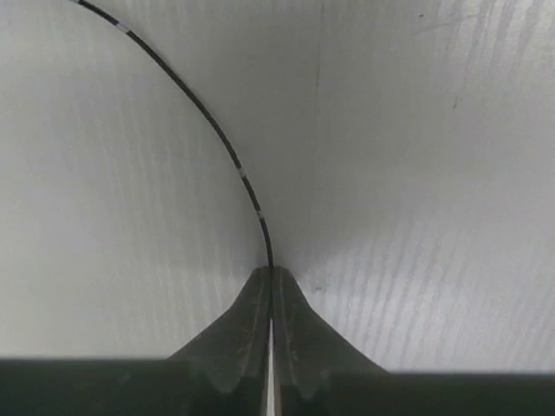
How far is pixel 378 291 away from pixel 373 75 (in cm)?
6.6

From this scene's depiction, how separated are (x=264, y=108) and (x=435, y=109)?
0.142 feet

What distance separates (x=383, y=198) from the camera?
13.4 centimetres

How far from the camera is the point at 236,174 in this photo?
13.9 cm

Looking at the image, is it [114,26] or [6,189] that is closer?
[114,26]

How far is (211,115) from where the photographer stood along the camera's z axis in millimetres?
131

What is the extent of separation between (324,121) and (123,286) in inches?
3.58

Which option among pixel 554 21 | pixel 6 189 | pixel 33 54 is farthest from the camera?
pixel 6 189

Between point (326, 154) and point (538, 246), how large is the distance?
0.064 m

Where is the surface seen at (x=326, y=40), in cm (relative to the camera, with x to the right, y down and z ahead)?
(1.2, -4.0, 11.8)

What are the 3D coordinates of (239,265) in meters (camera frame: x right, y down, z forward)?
(-0.012, 0.018, 0.154)

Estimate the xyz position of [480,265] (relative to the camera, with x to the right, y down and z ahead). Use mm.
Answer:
(59, 16, 139)

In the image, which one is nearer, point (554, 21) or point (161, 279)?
point (554, 21)

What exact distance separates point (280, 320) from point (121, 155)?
7.4 centimetres

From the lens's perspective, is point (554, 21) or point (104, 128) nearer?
point (554, 21)

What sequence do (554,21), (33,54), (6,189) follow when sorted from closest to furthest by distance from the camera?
(554,21)
(33,54)
(6,189)

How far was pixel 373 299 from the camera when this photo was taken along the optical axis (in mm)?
151

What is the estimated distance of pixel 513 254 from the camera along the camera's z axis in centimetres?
13.6

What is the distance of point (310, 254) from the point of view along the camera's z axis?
0.481 feet

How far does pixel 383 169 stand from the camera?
5.13 inches

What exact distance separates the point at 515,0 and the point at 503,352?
0.104m

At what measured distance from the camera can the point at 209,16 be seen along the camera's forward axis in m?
0.120

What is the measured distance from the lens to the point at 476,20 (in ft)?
0.362
